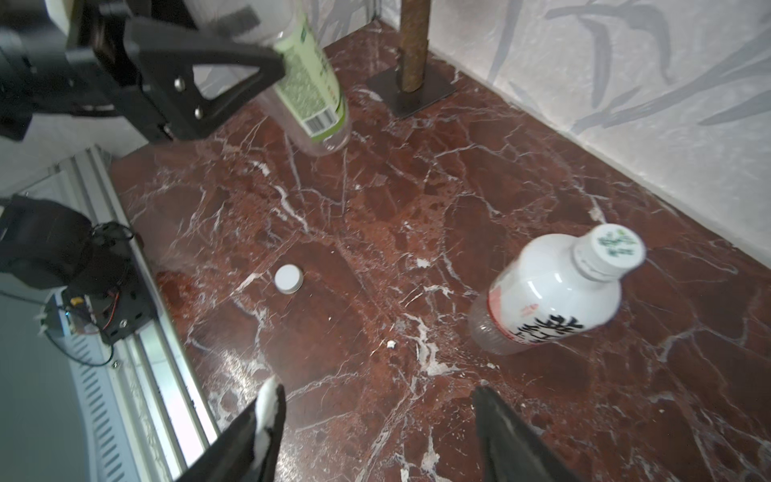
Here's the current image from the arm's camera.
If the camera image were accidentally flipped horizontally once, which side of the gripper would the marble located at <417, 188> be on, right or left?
Left

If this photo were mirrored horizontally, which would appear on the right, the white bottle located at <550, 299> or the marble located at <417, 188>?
The marble

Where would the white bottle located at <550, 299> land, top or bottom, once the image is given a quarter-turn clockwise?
Bottom

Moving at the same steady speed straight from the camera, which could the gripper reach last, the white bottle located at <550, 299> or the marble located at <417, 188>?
The marble

